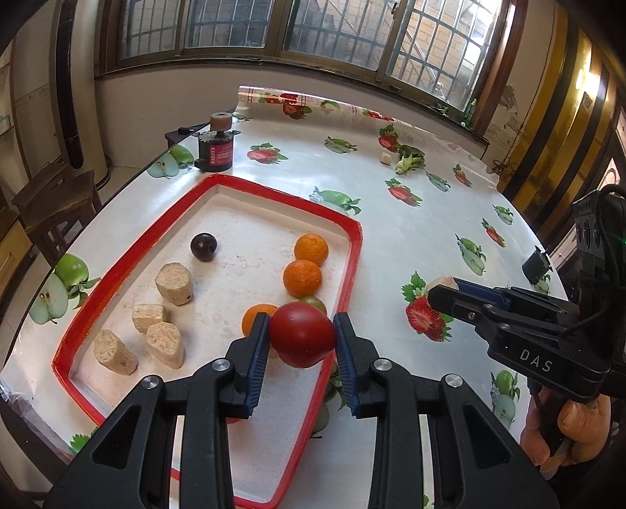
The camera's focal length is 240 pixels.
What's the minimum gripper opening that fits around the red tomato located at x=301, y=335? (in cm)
around 3.0 cm
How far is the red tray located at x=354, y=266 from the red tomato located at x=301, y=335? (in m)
around 0.146 m
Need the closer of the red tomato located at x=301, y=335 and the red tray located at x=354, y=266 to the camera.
the red tomato
